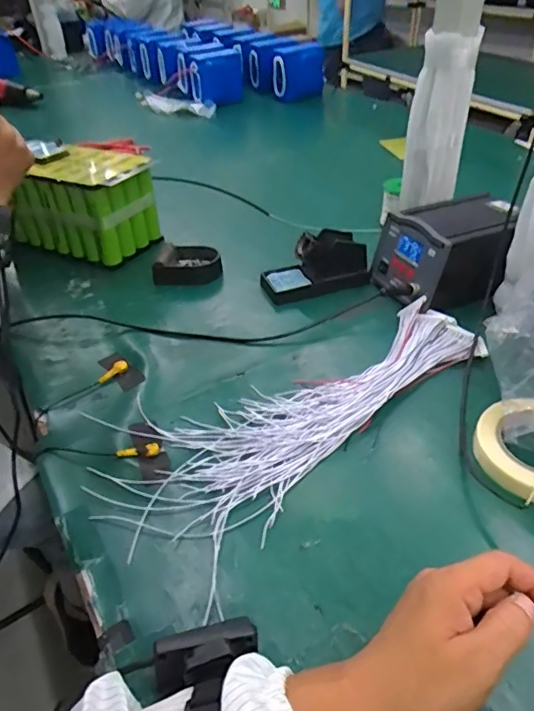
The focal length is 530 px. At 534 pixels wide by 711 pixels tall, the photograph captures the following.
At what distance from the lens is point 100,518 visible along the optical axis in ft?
1.567

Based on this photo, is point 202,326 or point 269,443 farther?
point 202,326

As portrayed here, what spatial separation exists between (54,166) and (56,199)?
5.1 cm

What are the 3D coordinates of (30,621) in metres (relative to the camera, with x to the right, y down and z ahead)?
(-0.444, 0.501, 0.997)

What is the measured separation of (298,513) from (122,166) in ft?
2.095

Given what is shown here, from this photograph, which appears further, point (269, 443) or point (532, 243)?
point (532, 243)

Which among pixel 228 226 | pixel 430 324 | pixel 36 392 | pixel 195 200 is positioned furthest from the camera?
pixel 195 200

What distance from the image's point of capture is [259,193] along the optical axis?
5.718 feet

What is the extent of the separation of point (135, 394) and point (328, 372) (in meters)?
0.226

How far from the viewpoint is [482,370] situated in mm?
618

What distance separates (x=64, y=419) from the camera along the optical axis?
57.9 centimetres

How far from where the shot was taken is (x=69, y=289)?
0.802 meters

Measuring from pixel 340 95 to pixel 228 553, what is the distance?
159.1 centimetres

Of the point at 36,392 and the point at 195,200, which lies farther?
the point at 195,200

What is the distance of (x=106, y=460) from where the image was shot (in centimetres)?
52.1

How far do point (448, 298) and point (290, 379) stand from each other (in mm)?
244

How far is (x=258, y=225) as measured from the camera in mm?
982

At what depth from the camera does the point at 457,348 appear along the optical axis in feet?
2.083

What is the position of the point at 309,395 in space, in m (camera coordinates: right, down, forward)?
(0.047, 0.044, 0.585)

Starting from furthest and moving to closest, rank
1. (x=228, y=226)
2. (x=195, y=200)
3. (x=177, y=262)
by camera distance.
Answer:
(x=195, y=200), (x=228, y=226), (x=177, y=262)

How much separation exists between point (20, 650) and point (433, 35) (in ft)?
3.948

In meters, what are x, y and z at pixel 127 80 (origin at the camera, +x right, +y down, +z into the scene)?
(-0.536, -1.059, 2.040)

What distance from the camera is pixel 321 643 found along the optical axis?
0.393 m
